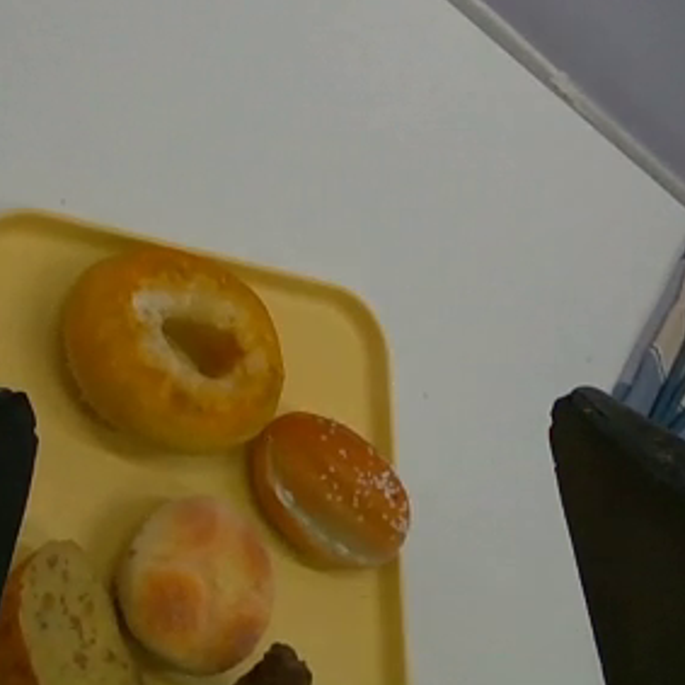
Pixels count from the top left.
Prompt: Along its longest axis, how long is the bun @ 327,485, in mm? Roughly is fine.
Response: 81 millimeters

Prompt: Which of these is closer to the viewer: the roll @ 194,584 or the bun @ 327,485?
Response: the roll

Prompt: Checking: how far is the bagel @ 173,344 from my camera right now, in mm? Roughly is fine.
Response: 383 millimeters

